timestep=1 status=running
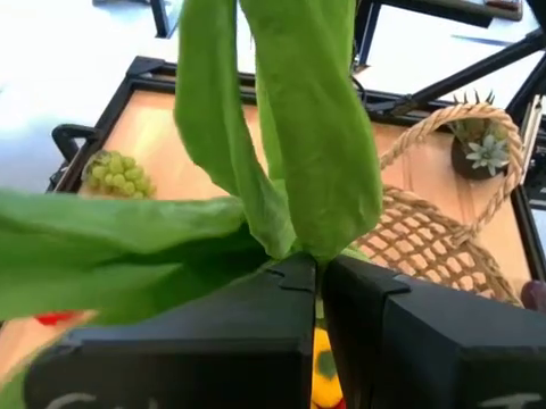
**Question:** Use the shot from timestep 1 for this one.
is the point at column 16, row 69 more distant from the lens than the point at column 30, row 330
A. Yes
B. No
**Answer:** A.

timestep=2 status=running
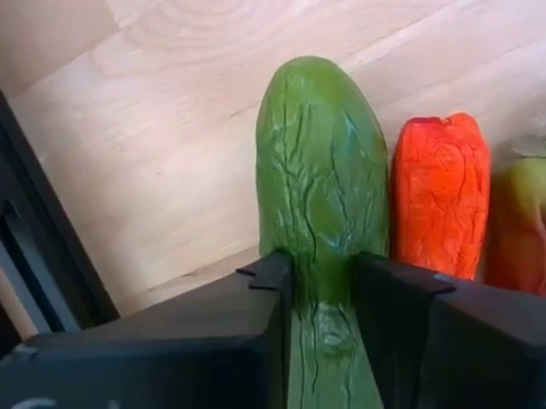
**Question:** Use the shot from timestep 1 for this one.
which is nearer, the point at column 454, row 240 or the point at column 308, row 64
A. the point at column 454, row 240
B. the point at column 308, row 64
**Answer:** B.

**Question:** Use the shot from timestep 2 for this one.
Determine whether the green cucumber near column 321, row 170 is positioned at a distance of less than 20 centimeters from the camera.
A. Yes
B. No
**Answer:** A.

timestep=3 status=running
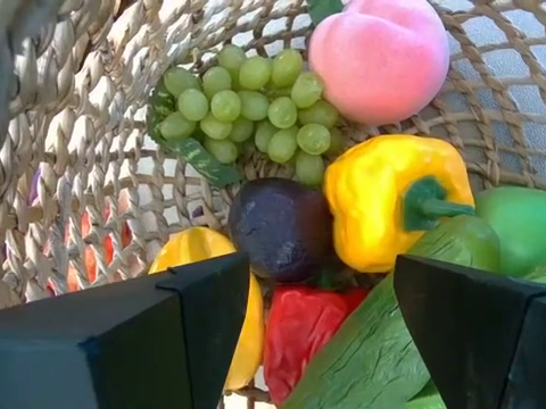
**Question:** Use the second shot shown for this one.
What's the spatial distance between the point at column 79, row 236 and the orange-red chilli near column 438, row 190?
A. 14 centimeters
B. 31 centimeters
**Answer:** A.

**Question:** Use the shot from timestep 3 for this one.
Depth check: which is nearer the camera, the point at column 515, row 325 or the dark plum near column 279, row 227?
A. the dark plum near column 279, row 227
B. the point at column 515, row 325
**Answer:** B.

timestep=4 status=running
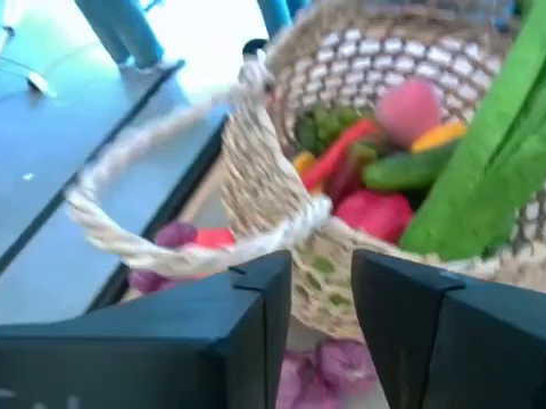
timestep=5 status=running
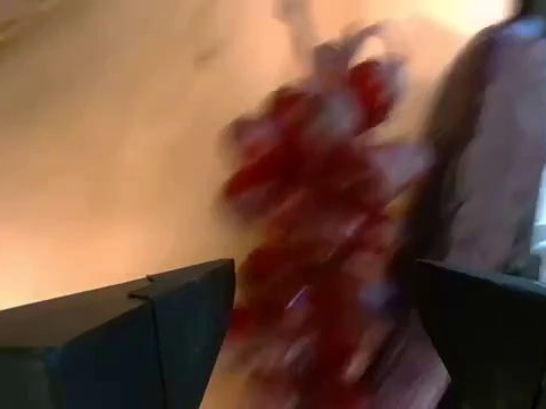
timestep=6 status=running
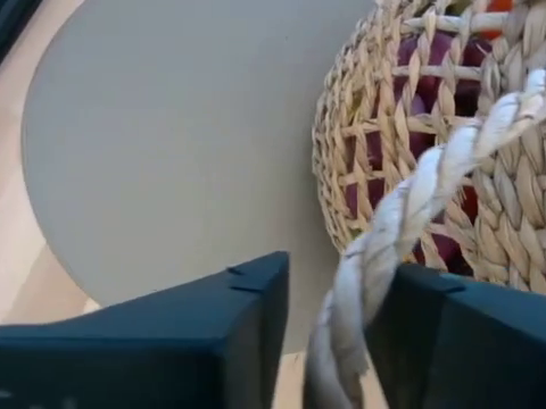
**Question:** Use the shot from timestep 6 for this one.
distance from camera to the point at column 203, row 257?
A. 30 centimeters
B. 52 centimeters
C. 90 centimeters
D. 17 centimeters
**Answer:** A.

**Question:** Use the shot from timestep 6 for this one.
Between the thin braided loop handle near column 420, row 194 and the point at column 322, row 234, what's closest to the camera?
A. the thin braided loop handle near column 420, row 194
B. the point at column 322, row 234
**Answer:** A.

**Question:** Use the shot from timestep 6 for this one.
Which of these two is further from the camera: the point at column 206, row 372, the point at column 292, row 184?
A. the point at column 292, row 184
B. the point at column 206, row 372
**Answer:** A.

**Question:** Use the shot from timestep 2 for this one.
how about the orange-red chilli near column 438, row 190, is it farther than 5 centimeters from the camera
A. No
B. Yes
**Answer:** B.

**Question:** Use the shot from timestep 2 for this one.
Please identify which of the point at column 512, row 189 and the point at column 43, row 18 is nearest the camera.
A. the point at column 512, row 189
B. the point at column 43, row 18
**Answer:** A.

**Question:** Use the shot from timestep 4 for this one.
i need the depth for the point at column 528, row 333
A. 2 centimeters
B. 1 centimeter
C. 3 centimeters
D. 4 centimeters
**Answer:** D.

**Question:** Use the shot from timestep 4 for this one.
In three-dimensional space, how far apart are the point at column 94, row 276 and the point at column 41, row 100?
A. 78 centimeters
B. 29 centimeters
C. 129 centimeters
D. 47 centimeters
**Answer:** C.

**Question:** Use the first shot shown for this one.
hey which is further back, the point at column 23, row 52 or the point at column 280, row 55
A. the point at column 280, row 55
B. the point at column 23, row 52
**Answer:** B.

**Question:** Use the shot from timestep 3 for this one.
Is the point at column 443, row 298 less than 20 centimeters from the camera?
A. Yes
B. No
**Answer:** A.

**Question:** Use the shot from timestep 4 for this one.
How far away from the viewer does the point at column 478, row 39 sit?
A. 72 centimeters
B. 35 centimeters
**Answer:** B.

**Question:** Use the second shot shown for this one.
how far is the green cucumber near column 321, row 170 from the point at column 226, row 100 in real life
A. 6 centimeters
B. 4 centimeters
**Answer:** A.

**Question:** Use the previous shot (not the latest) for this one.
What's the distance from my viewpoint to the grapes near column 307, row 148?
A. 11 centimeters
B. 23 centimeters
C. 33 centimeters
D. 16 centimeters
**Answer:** A.

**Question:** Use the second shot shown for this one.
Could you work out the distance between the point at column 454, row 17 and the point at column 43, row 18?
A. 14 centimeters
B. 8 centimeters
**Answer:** A.

